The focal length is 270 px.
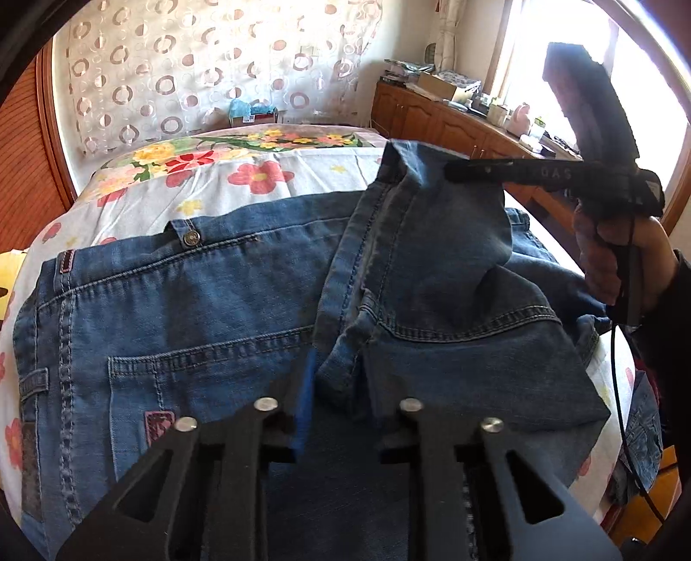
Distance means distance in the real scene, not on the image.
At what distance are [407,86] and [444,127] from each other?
0.49 meters

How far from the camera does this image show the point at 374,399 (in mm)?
78

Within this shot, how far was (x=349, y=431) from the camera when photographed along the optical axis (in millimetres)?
105

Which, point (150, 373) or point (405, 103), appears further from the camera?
point (405, 103)

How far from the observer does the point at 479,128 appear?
109.8cm

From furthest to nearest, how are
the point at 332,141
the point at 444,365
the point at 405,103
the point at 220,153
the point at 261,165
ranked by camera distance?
the point at 405,103, the point at 332,141, the point at 220,153, the point at 261,165, the point at 444,365

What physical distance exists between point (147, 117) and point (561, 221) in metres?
2.45

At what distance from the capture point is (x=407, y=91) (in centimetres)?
143.3

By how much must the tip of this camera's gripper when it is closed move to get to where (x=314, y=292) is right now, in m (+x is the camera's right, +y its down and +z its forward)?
(-0.013, -0.033, 0.012)

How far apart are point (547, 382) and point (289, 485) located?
0.14 meters

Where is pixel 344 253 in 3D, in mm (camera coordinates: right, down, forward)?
(4, -20, 148)

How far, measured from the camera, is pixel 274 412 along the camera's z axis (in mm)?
71

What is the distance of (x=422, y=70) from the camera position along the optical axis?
1.36m

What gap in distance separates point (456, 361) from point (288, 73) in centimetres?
203.5

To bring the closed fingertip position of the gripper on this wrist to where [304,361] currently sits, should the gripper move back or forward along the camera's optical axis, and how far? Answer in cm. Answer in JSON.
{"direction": "back", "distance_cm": 3.1}

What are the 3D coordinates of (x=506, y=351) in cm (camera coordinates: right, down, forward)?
(9.3, 3.4, 12.3)

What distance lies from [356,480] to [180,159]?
1094 millimetres

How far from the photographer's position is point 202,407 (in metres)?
0.10

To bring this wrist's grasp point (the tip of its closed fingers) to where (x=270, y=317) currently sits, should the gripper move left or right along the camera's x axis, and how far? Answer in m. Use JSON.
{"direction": "left", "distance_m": 0.033}

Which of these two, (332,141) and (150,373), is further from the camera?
(332,141)

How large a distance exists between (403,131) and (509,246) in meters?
1.89

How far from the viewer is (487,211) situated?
0.14 metres

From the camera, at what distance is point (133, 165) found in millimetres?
751

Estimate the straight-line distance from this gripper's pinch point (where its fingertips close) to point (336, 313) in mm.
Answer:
23

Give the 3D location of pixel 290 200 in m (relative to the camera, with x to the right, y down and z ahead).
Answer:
(-0.034, -0.062, 0.179)

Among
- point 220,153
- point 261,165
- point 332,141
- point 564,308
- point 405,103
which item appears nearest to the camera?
point 564,308

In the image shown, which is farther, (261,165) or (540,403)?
(261,165)
